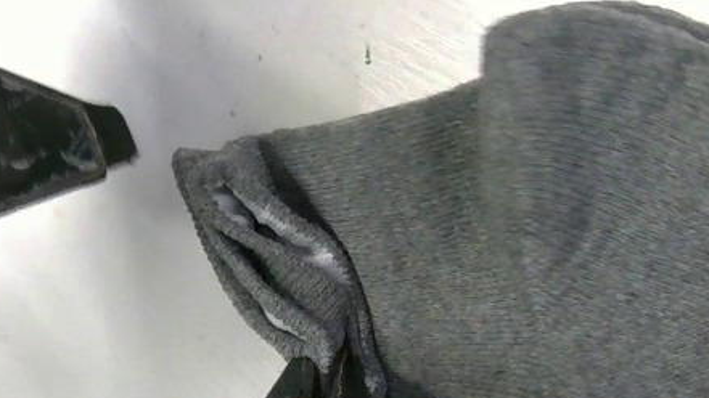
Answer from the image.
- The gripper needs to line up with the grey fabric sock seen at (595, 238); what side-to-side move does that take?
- Should be 0.048m to the right.
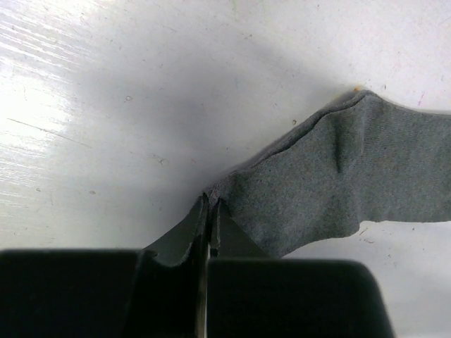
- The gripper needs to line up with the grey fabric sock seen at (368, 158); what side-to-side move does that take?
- Should be 0.100m to the right.
